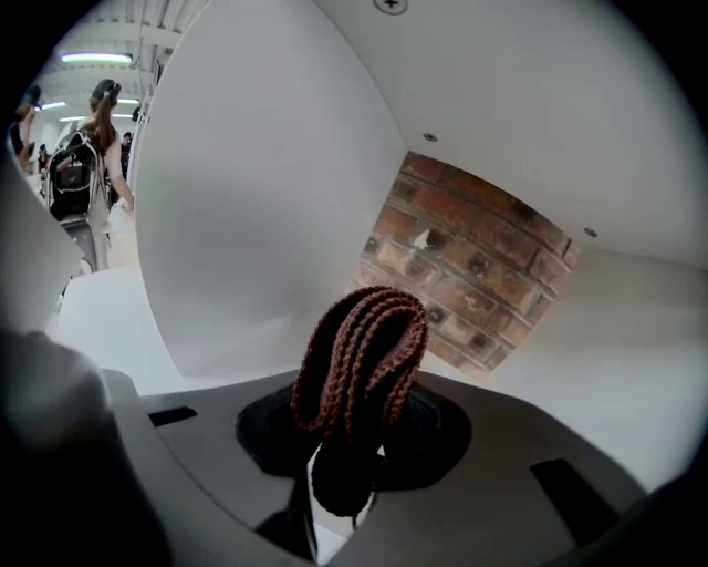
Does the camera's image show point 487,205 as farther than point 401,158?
Yes

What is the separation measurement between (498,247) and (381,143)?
9.34 inches

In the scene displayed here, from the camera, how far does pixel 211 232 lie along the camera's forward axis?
6.3 cm

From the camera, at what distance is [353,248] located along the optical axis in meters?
0.201

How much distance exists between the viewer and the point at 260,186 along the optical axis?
0.072 m

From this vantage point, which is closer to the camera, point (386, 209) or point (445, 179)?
point (445, 179)

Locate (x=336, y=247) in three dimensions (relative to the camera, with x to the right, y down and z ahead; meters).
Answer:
(-0.019, -0.036, 0.168)

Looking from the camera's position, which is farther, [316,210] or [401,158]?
[401,158]

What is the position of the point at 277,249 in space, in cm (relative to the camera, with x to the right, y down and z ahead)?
(-5.3, -2.2, 10.5)

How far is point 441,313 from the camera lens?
28.6 centimetres

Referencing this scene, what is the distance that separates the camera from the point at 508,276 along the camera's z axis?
21.9 cm

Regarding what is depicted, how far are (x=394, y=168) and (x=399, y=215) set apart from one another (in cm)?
11.4

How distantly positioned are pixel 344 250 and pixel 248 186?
0.126 metres

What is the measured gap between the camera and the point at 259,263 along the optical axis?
0.321 ft

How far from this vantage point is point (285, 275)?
0.410 ft

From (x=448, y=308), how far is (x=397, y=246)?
0.481 ft

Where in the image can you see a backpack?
(82, 154)

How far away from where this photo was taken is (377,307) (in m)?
0.068

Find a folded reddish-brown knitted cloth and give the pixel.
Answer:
[361, 361]
